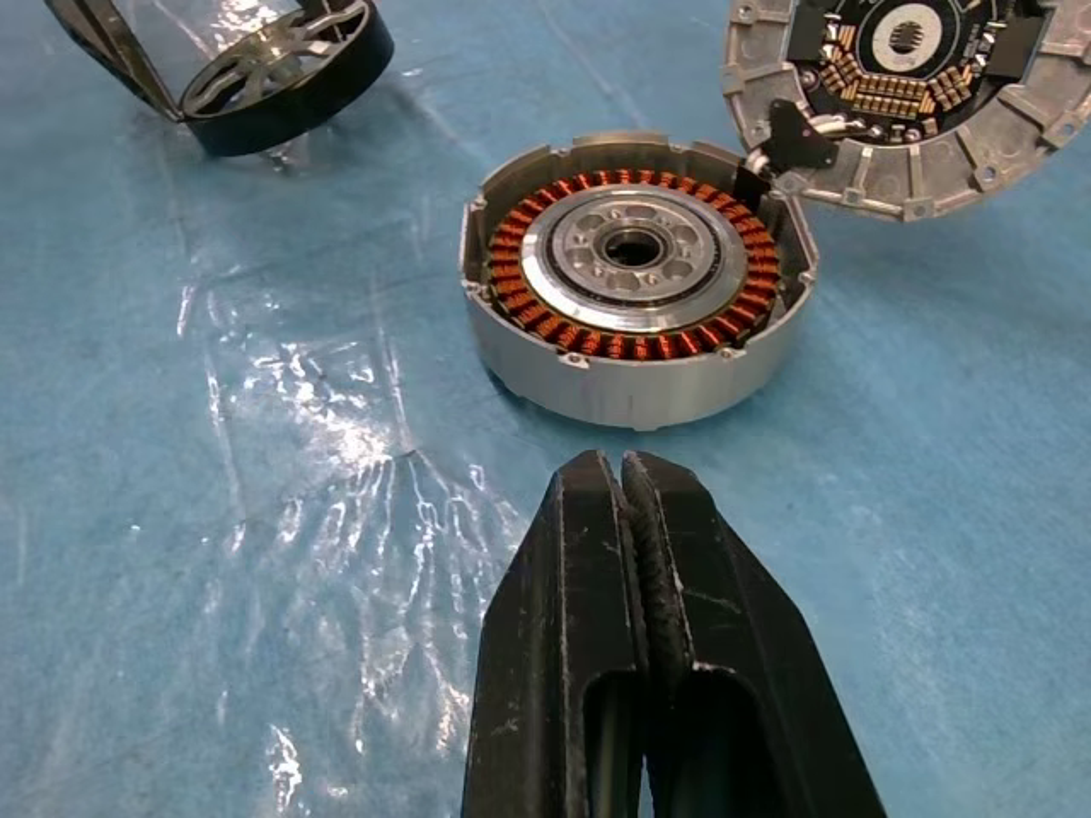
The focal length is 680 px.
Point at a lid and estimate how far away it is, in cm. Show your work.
Location: (104, 43)
Edges: (106, 67), (135, 38)
Size in the image = sqrt((135 - 106)**2 + (67 - 38)**2) = 41 px
Physical size ~ 1.3 cm
Distance = focal length * physical size / size in the image = 680 * 1.3 / 41 = 21.6 cm
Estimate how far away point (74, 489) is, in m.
0.178
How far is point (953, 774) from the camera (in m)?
0.135
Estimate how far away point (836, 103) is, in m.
0.180
